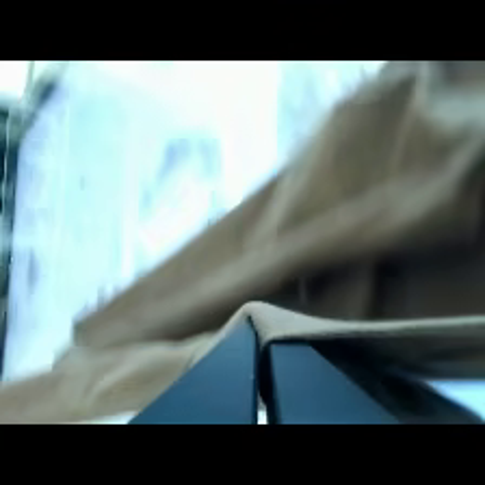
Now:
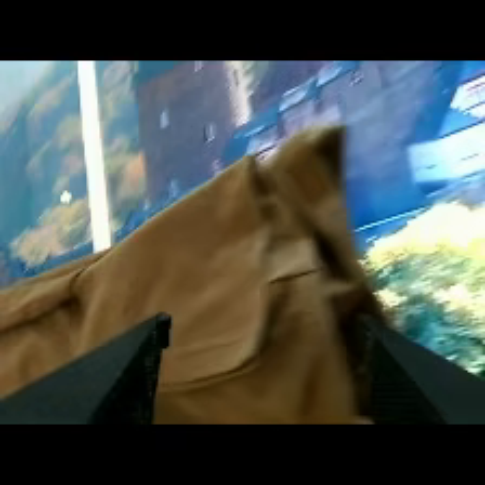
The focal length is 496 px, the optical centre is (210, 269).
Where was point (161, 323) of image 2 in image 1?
on the gripper
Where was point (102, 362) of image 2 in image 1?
on the gripper
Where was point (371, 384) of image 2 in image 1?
on the gripper
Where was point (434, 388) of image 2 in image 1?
on the gripper
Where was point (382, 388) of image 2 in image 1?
on the gripper
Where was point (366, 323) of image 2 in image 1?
on the gripper
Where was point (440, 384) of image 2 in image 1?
on the gripper
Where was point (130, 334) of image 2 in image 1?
on the gripper
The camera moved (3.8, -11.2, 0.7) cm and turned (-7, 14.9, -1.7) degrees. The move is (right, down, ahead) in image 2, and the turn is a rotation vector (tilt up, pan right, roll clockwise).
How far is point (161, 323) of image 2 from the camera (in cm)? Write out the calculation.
In image 1: it moves with the camera, so can't triangulate
Estimated depth ≈ 15.8 cm
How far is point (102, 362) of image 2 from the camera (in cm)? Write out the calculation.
In image 1: it moves with the camera, so can't triangulate
Estimated depth ≈ 12.6 cm
